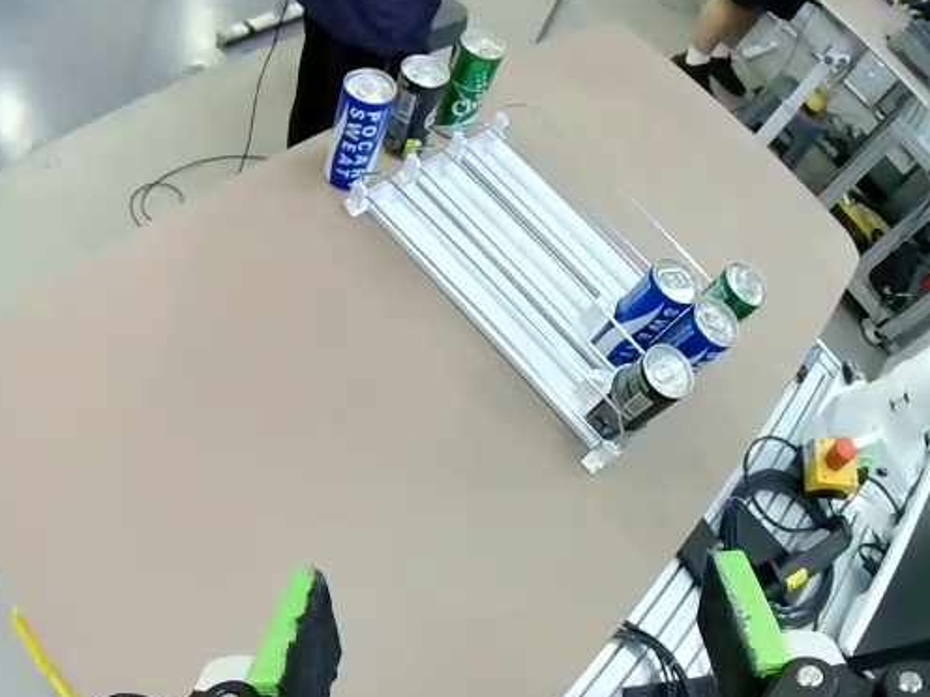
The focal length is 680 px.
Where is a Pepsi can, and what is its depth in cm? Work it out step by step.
Location: (702, 332)
Opposite edges: (684, 315), (723, 353)
Apparent size = sqrt((723 - 684)^2 + (353 - 315)^2) = 54 px
Physical size: about 5.1 cm
Distance = focal length * physical size / apparent size = 680 * 5.1 / 54 = 64.2 cm
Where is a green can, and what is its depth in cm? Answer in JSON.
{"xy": [477, 59], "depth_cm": 68.2}
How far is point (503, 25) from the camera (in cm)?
239.8
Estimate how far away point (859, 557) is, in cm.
91.4
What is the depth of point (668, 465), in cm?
69.3
